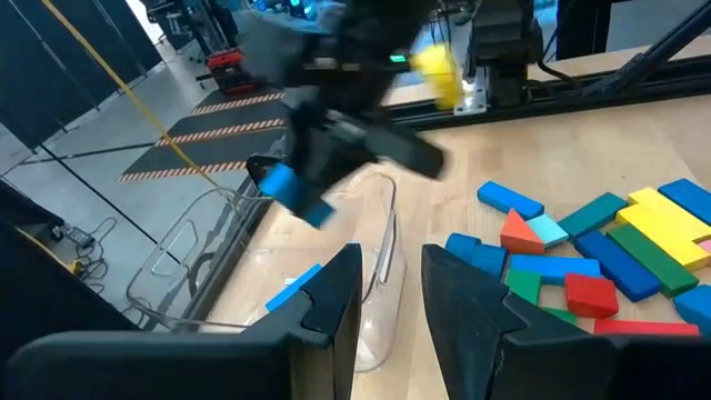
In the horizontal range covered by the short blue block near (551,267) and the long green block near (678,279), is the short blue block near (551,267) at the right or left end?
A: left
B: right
A: left
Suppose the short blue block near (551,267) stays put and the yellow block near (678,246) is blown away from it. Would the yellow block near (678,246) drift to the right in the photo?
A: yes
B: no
A: yes
